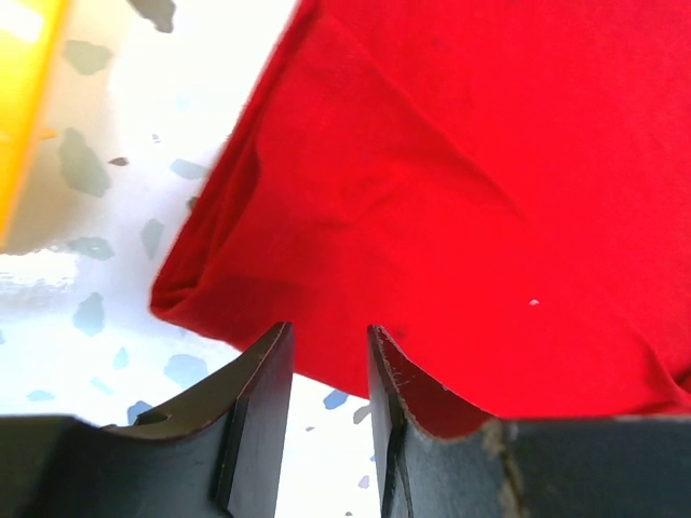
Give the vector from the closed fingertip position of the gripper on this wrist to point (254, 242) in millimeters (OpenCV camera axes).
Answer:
(-30, -32, 15)

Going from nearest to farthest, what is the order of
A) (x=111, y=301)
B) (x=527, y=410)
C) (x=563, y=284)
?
(x=111, y=301) → (x=563, y=284) → (x=527, y=410)

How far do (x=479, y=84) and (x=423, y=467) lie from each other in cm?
18.5

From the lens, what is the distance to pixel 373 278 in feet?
0.65

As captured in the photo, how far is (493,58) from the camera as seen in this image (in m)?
0.19

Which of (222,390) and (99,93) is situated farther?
(99,93)

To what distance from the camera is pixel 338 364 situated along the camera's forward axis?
0.665 feet

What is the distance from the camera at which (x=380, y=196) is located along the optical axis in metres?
0.18

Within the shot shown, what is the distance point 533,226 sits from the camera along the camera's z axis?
23.0cm

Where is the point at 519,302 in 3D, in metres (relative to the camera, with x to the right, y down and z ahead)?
(0.097, 0.023, 0.243)

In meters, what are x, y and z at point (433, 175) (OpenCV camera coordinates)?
(0.037, -0.040, 0.192)

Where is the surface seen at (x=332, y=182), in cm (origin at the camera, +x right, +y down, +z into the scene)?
(-0.8, -3.3, 17.3)

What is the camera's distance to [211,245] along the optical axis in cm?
15.6

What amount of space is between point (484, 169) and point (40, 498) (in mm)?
198

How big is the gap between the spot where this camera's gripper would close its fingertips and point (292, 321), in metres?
0.04

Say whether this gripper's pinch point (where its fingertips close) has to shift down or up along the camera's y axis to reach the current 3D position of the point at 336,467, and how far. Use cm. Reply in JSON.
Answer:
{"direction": "down", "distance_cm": 8.6}

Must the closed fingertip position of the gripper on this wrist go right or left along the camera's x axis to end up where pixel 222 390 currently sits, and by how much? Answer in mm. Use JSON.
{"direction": "left", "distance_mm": 19}

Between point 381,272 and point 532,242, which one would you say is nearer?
point 381,272

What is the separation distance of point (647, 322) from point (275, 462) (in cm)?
31.2

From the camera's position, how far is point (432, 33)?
174 mm

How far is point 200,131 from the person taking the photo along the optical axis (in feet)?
0.49

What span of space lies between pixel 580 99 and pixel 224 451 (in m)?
0.24

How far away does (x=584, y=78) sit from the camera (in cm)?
21.6

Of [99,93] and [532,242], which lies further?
[532,242]

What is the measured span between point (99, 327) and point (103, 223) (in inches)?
1.55

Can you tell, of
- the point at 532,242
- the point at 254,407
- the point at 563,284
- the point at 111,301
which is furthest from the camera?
the point at 563,284
